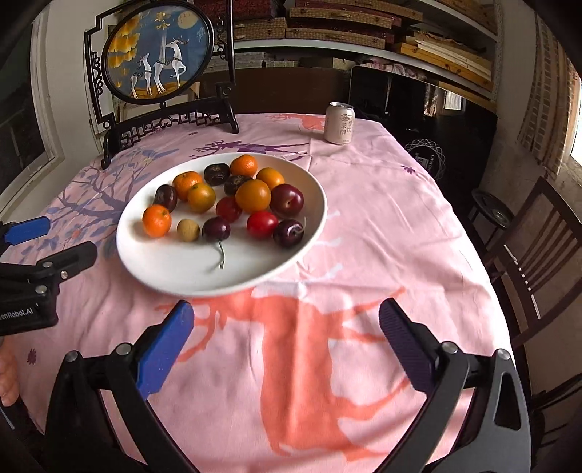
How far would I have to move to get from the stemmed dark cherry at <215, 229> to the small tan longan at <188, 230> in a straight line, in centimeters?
approximately 3.4 cm

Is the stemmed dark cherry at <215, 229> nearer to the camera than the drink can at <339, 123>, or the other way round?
the stemmed dark cherry

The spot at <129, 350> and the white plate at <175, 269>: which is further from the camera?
the white plate at <175, 269>

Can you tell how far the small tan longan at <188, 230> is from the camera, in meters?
approximately 0.226 m

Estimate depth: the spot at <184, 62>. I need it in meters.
approximately 0.391 m

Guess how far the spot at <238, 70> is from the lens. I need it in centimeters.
approximately 95.4 cm

